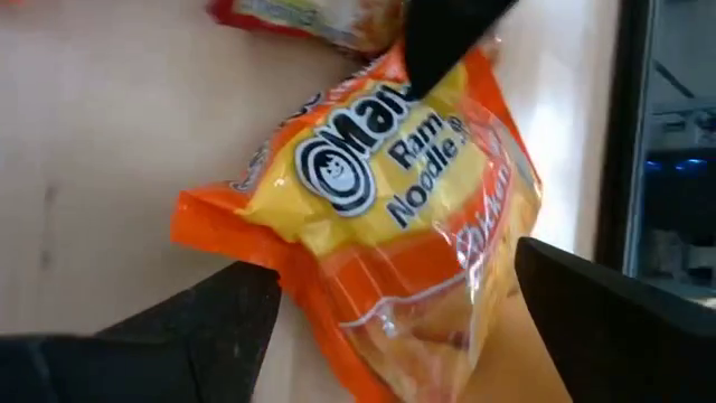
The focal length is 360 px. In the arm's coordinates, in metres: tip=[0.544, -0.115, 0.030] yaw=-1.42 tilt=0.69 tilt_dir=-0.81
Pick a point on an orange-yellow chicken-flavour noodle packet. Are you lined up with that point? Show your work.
Orange-yellow chicken-flavour noodle packet: pixel (380, 225)
Where the gripper would land if lowered straight down: (393, 263)
Offset right in the picture ≈ -0.010 m
Offset up in the picture ≈ 0.012 m
Picture right, in the arm's axes = (cos(yaw), sin(yaw)) = (cos(-1.42), sin(-1.42)) = (0.150, -0.989)
Picture up, in the arm's axes = (-sin(yaw), cos(yaw)) = (0.989, 0.150)
Move = offset right * picture right + offset up * picture up = -0.010 * (0.150, -0.989) + 0.012 * (0.989, 0.150) = (0.010, 0.012) m
Goal = tip + move = (0.544, -0.115) + (0.010, 0.012) = (0.554, -0.103) m
Distance to move = sqrt(0.010^2 + 0.012^2) = 0.016 m
Lined up (within 0.02 m)? 0.016 < 0.02, so yes
